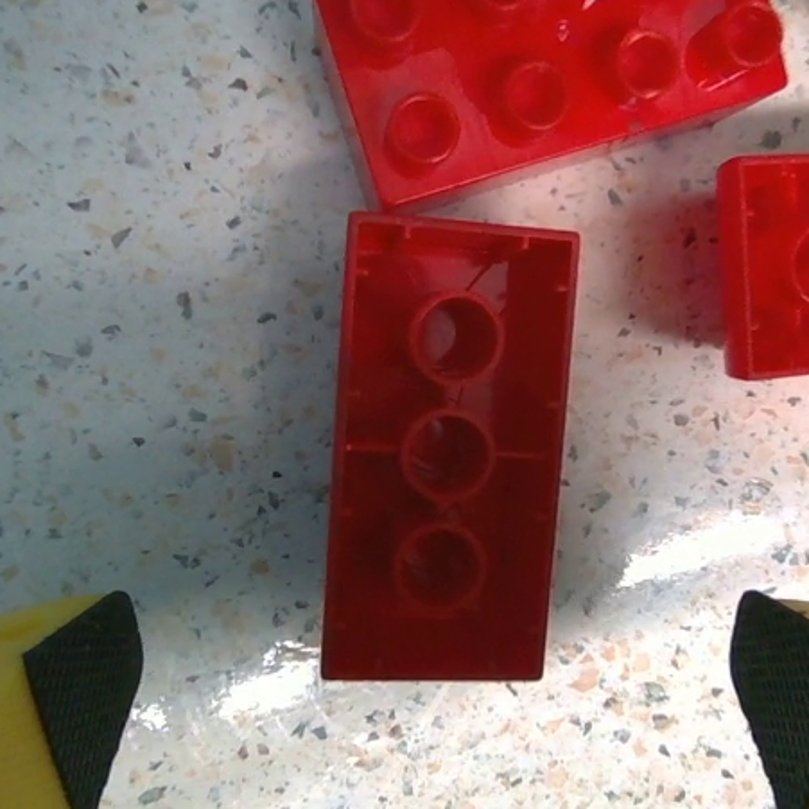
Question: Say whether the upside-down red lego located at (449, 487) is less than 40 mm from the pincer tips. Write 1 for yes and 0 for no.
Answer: 1

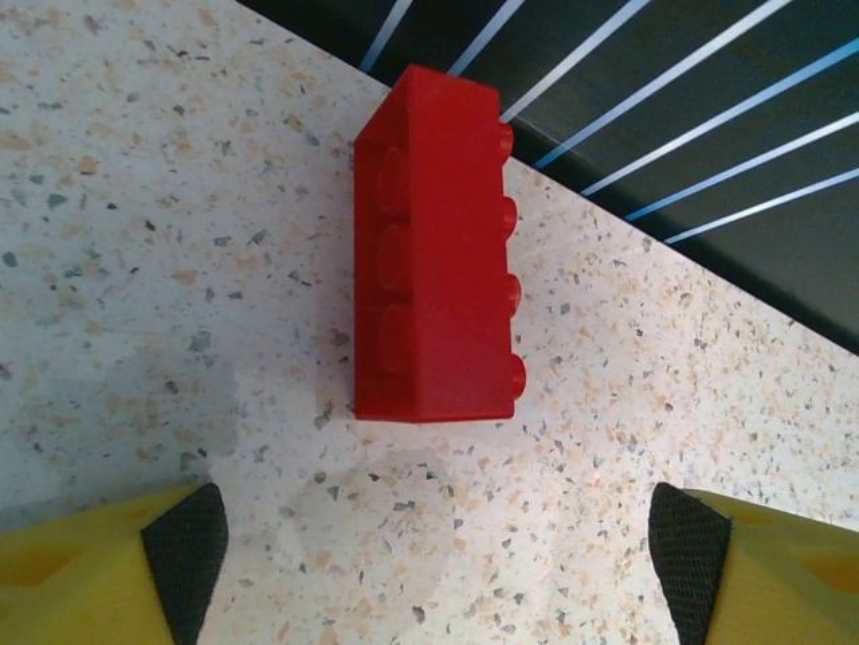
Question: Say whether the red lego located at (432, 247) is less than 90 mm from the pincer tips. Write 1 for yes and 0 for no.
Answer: 1

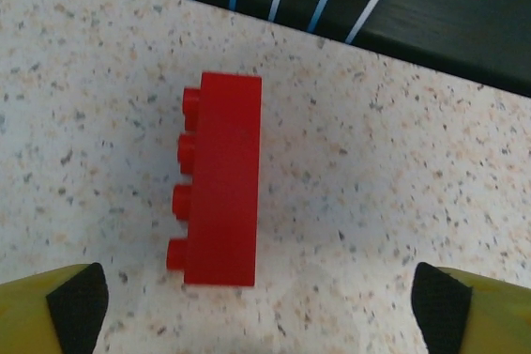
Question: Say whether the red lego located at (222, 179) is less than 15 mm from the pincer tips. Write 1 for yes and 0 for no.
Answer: 0

